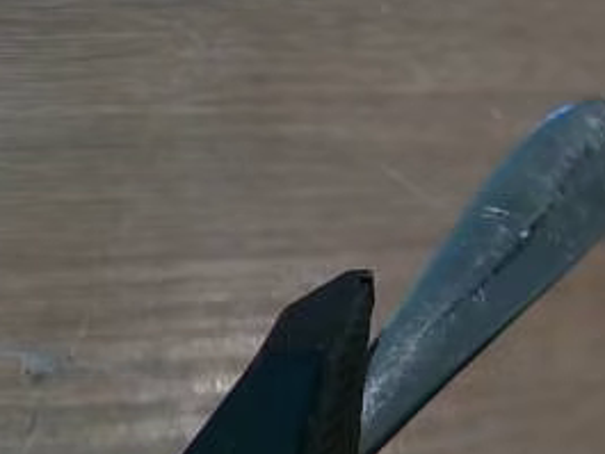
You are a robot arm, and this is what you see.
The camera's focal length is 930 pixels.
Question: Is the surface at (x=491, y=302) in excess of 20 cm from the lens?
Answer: No.

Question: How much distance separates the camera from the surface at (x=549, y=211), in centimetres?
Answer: I'd estimate 12.1 cm.

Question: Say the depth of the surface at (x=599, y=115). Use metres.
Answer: Roughly 0.131 m from the viewpoint.

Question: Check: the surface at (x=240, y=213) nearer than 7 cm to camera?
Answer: No.

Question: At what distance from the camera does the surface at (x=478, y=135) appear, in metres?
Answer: It's 0.133 m away.

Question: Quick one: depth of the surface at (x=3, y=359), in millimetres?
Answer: 117 mm from the camera.

